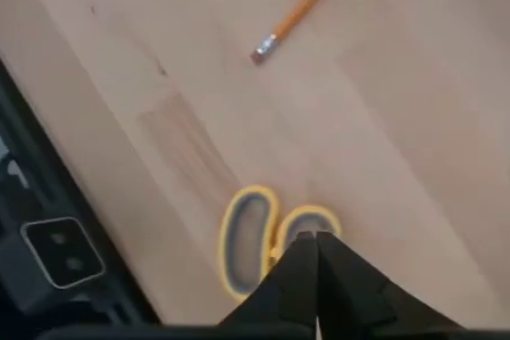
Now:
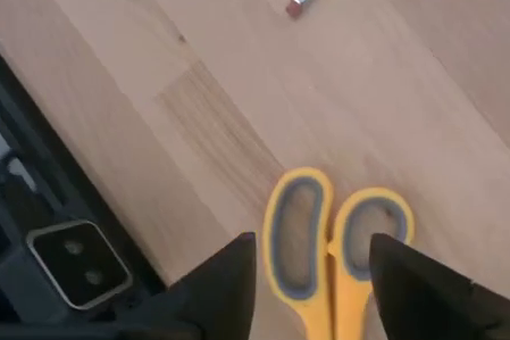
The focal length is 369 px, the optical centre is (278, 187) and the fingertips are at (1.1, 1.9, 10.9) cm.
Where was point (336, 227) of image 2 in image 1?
[279, 235]
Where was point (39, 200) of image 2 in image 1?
[31, 197]
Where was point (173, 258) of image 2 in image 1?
[144, 254]
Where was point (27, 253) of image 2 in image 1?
[20, 239]
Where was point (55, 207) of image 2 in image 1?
[44, 204]
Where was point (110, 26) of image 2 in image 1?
[105, 56]
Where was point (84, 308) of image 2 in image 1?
[64, 288]
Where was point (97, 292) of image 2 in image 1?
[76, 277]
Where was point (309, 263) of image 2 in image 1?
[256, 264]
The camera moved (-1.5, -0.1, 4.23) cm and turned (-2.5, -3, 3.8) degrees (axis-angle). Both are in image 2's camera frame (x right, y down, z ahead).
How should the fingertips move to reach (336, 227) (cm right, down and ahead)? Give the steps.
Match in image 1: (279, 235)
Lens distortion: small
With the camera's turn undone = (279, 235) rotated by (2.5, 3, -3.8) degrees = (301, 218)
Disparity in x = 301 - 336 = -35 px
Pixels from centre = 301 - 278 = 23 px
Depth = (focal length * move right - pixels from centre * move ahead) / disparity = (369 * (-1.5) - 23 * 4.23) / (-35) = (-553.5 - 97.29) / (-35) = -650.79 / (-35) = 18.6 cm
Right of the camera = (x - centre x) * depth / focal length = (336 - 278) * 18.6 / 369 = 2.9 cm
Down from the camera = (y - centre y) * depth / focal length = (227 - 187) * 18.6 / 369 = 2.0 cm
From the fingertips = (right, down, depth) - fingertips = (2.9, 2.0, 18.6) - (1.1, 1.9, 10.9) = (1.8, 0.1, 7.7) cm
If I closed now, would that point be between the fingertips? no
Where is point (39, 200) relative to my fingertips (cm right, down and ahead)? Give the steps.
Match in image 1: (31, 197)
Lens distortion: small
With the camera's turn undone = (31, 197) rotated by (2.5, 3, -3.8) degrees = (59, 196)
Disparity in x = 59 - 39 = 20 px
Pixels from centre = 59 - 278 = -219 px
Depth = (focal length * move right - pixels from centre * move ahead) / disparity = (369 * (-1.5) - (-219) * 4.23) / 20 = (-553.5 - (-926.37)) / 20 = 372.87 / 20 = 18.6 cm
Right of the camera ~ -12.2 cm
Down from the camera ~ 0.7 cm
From the fingertips = (right, down, depth) - fingertips = (-12.2, 0.7, 18.6) - (1.1, 1.9, 10.9) = (-13.3, -1.2, 7.7) cm
If I closed now, would that point be between the fingertips? no
